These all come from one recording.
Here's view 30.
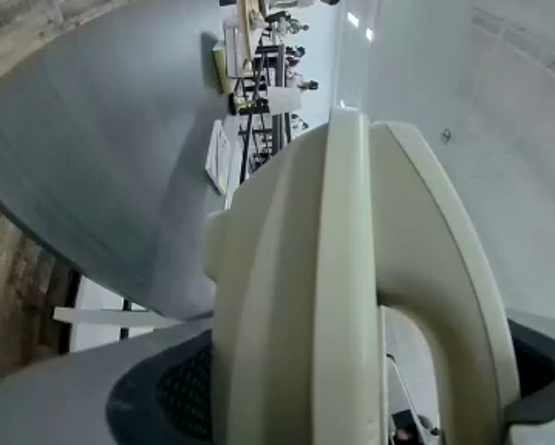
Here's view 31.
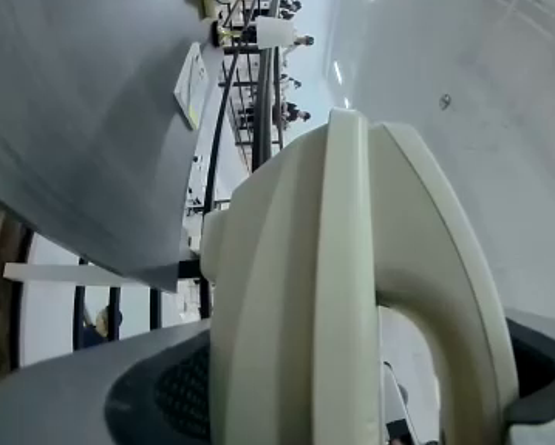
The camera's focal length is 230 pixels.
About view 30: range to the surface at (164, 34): 0.55 m.
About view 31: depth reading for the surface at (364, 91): 3.23 m.
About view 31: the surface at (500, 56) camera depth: 1.51 m.
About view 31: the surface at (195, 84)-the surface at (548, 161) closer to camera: The surface at (195, 84).
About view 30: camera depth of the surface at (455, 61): 2.19 m.
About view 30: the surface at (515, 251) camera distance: 1.98 m.
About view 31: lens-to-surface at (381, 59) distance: 2.65 m.
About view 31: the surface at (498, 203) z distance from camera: 2.10 m.
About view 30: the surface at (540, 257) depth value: 1.59 m.
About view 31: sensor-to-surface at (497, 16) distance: 1.32 m.
